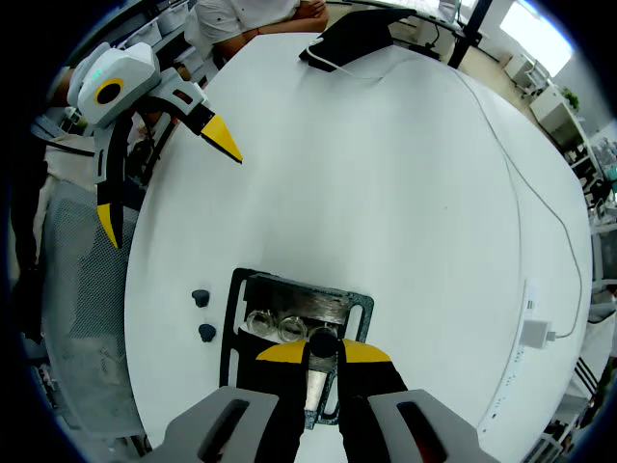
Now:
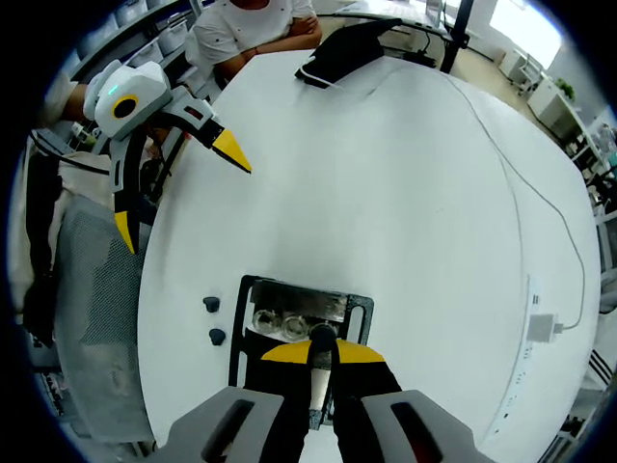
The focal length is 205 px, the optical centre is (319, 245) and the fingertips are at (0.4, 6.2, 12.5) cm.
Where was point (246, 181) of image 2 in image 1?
[237, 171]
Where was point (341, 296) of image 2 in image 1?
[342, 296]
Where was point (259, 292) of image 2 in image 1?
[254, 291]
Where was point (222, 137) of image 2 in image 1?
[212, 123]
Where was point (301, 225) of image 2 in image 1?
[296, 217]
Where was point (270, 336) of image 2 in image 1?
[266, 338]
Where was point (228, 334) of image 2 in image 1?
[218, 330]
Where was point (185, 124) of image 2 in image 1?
[173, 109]
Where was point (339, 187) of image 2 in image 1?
[338, 179]
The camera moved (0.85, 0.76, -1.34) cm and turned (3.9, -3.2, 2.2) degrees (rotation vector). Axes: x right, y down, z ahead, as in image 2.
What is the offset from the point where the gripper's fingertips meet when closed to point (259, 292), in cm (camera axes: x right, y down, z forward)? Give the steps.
Same point in image 1: (254, 291)
Lens distortion: small
With the camera's turn undone = (254, 291) rotated by (-3.9, 3.2, -2.2) degrees = (267, 307)
Parallax in y = 307 - 292 = 15 px
Pixels from centre = 307 - 245 = 62 px
Depth = (focal length * move down - pixels from centre * move ahead) / parallax = (205 * 0.76 - 62 * (-1.34)) / 15 = (155.8 - (-83.08)) / 15 = 238.88 / 15 = 15.9 cm
Right of the camera ≈ -4.9 cm
Down from the camera ≈ 3.9 cm
From the fingertips = (right, down, depth) - fingertips = (-4.9, 3.9, 15.9) - (0.4, 6.2, 12.5) = (-5.3, -2.3, 3.4) cm
Between the fingers? no
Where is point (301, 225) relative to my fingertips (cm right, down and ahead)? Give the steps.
Same point in image 1: (296, 217)
Lens distortion: small
With the camera's turn undone = (296, 217) rotated by (-3.9, 3.2, -2.2) degrees = (307, 232)
Parallax in y = 232 - 225 = 7 px, too small to triangulate
Estimated depth ≈ 21.5 cm
Right of the camera = (x - centre x) * depth / focal length = (301 - 319) * 21.5 / 205 = -1.9 cm
Down from the camera = (y - centre y) * depth / focal length = (225 - 245) * 21.5 / 205 = -2.1 cm
From the fingertips = (right, down, depth) - fingertips = (-1.9, -2.1, 21.5) - (0.4, 6.2, 12.5) = (-2.3, -8.3, 9.0) cm
Between the fingers? no
